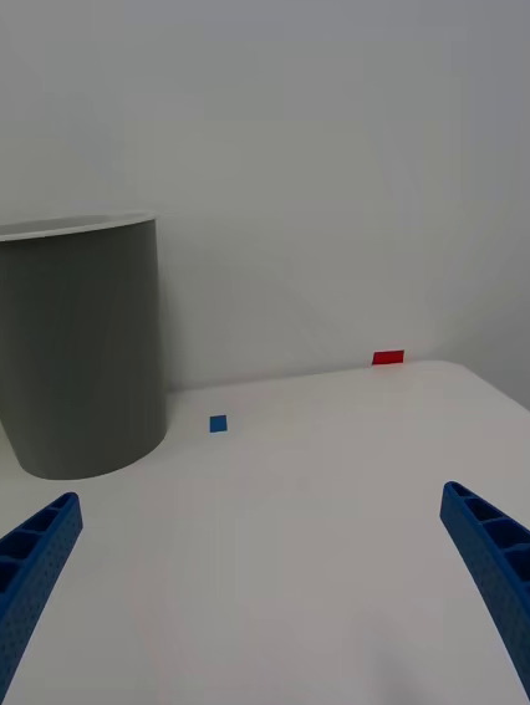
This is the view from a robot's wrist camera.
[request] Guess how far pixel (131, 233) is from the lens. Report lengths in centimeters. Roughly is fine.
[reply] Somewhere near 41cm.
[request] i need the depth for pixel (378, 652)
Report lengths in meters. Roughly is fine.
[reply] Depth: 0.27m.
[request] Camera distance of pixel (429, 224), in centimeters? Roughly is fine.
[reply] Depth: 61cm.
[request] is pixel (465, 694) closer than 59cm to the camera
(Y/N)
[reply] Y
